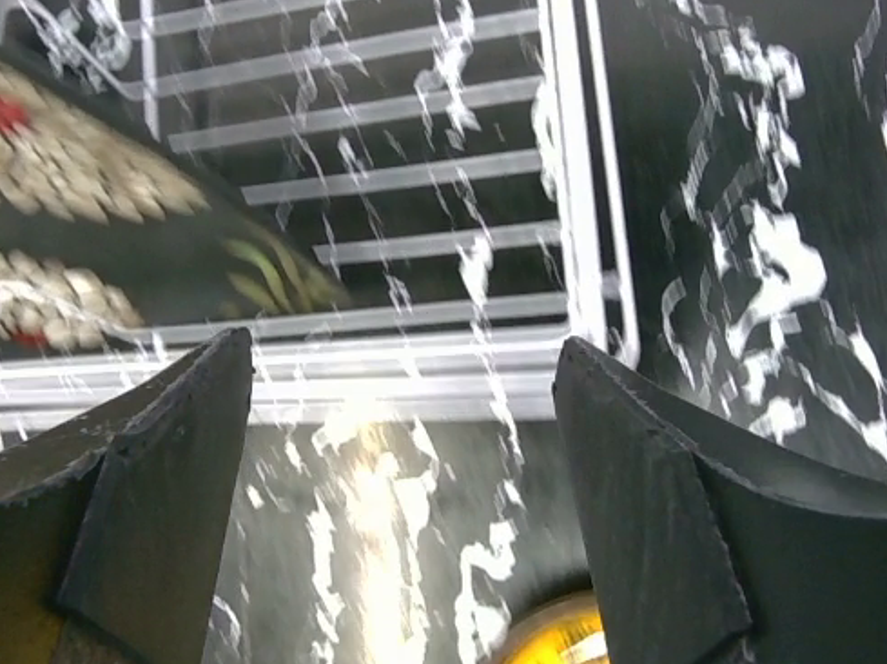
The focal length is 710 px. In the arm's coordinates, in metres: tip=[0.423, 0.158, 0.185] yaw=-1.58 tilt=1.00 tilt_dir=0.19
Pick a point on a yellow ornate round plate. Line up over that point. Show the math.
Yellow ornate round plate: at (555, 652)
Where the gripper would land: (518, 343)
Offset right in the picture ≈ 0.013 m
Offset up in the picture ≈ -0.127 m
Picture right, in the arm's axes = (cos(yaw), sin(yaw)) = (cos(-1.58), sin(-1.58)) = (-0.009, -1.000)
Picture up, in the arm's axes = (-sin(yaw), cos(yaw)) = (1.000, -0.009)
Move = offset right * picture right + offset up * picture up = 0.013 * (-0.009, -1.000) + (-0.127) * (1.000, -0.009) = (-0.127, -0.012) m
Target = tip + move = (0.423, 0.158) + (-0.127, -0.012) = (0.296, 0.146) m
Distance to move = sqrt((-0.127)^2 + (-0.012)^2) = 0.128 m
Already lined up (within 0.02 m)? 0.128 >= 0.02, so no
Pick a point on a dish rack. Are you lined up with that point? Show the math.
Dish rack: at (343, 8)
Where the gripper would land: (518, 343)
Offset right in the picture ≈ -0.077 m
Offset up in the picture ≈ 0.161 m
Picture right, in the arm's axes = (cos(yaw), sin(yaw)) = (cos(-1.58), sin(-1.58)) = (-0.009, -1.000)
Picture up, in the arm's axes = (-sin(yaw), cos(yaw)) = (1.000, -0.009)
Move = offset right * picture right + offset up * picture up = -0.077 * (-0.009, -1.000) + 0.161 * (1.000, -0.009) = (0.162, 0.076) m
Target = tip + move = (0.423, 0.158) + (0.162, 0.076) = (0.585, 0.234) m
Distance to move = sqrt(0.162^2 + 0.076^2) = 0.179 m
Lined up (within 0.02 m)? 0.179 >= 0.02, so no
